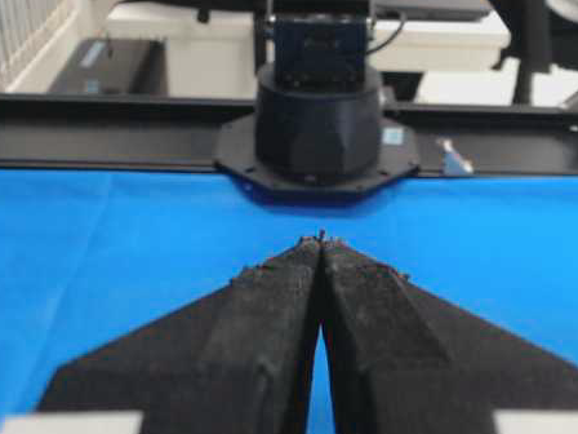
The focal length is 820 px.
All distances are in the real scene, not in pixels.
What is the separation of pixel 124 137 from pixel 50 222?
6.45 inches

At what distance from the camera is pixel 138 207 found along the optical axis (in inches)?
26.34

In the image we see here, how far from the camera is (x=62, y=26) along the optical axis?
134.0 cm

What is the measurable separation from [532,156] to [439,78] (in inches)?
23.77

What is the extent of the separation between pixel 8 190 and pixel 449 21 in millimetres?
785

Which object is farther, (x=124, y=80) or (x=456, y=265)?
(x=124, y=80)

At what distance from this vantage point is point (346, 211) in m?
0.671

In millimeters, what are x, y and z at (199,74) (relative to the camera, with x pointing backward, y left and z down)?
(-1306, 142, -226)

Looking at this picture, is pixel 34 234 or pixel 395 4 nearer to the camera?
pixel 34 234

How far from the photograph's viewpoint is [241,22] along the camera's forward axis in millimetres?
1265

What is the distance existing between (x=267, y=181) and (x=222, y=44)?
657 millimetres

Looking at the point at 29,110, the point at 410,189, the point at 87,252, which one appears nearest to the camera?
the point at 87,252

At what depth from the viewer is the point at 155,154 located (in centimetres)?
75.0

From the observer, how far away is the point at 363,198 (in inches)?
26.97

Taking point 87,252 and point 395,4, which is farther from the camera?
point 395,4

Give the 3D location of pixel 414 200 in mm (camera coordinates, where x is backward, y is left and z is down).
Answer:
(-689, -106, -14)

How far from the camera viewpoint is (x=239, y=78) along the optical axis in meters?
1.304

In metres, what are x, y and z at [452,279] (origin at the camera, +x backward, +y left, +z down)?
(-0.596, -0.119, 0.046)

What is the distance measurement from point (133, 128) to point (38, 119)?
100 millimetres

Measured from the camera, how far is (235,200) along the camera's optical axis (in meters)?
0.679

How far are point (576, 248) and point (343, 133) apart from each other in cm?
20.3

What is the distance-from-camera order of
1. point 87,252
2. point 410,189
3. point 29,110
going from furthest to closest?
point 29,110 → point 410,189 → point 87,252

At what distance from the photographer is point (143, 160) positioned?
0.735 meters
